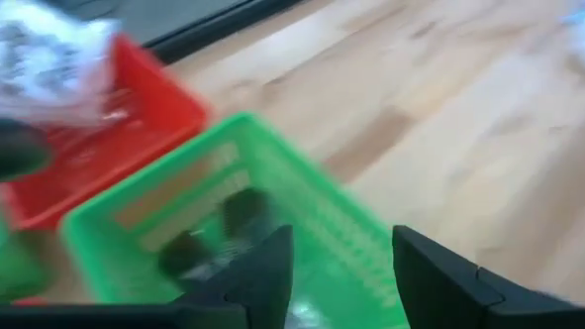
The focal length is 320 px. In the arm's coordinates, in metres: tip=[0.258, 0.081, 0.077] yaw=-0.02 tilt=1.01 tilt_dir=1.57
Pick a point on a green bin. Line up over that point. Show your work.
Green bin: at (239, 157)
Spot straight below the gripper: (342, 312)
Error right in the picture ~ -0.063 m
Error up in the picture ~ 0.087 m
Picture right, in the arm's axes = (cos(yaw), sin(yaw)) = (cos(-0.02), sin(-0.02)) = (1.000, -0.020)
Picture up, in the arm's axes = (-sin(yaw), cos(yaw)) = (0.020, 1.000)
Move = error right * picture right + error up * picture up = -0.063 * (1.000, -0.020) + 0.087 * (0.020, 1.000) = (-0.061, 0.088) m
Target = tip + move = (0.258, 0.081) + (-0.061, 0.088) = (0.197, 0.169) m
Length of the move = sqrt((-0.061)**2 + 0.088**2) = 0.107 m
Lined up before moving (within 0.02 m)? 0.107 >= 0.02, so no
